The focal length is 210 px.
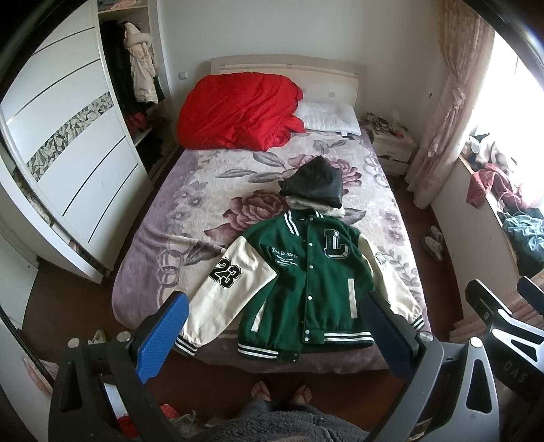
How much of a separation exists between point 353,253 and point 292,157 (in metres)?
0.695

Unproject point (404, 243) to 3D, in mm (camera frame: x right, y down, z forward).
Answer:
(647, 78, 881)

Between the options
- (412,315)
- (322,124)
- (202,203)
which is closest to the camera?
(412,315)

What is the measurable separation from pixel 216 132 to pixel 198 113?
0.240 meters

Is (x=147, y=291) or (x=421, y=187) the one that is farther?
(x=421, y=187)

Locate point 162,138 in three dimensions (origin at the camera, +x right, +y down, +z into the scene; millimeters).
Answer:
(-1213, -968, 1865)

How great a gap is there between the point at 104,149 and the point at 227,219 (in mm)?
1049

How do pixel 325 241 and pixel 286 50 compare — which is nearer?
pixel 325 241

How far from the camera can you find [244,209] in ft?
3.140

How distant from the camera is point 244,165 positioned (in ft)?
3.745

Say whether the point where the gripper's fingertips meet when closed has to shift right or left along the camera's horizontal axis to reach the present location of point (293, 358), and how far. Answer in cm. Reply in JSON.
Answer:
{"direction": "right", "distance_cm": 6.7}

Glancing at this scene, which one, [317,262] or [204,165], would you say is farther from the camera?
[204,165]

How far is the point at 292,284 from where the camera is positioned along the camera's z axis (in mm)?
731

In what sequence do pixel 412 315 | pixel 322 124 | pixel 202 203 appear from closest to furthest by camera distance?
1. pixel 412 315
2. pixel 202 203
3. pixel 322 124

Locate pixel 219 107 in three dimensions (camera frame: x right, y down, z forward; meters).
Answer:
(-0.371, -0.811, 1.197)

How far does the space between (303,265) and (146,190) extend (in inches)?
60.08

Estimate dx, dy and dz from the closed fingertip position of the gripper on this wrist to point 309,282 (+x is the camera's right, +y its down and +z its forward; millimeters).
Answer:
(130, 165, 611)

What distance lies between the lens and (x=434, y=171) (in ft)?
4.189

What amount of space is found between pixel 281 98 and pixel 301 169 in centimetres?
75.7

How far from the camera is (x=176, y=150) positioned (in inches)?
79.63

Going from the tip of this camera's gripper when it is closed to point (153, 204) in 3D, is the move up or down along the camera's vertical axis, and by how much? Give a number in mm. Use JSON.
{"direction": "up", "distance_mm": 163}

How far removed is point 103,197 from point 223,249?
103.8 cm

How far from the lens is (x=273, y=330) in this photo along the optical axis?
0.643 m

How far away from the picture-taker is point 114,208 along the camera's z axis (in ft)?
3.920

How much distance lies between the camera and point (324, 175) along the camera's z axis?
3.028 feet

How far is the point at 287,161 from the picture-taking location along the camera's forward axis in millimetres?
1172

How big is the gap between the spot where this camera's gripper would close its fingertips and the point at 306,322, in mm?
608
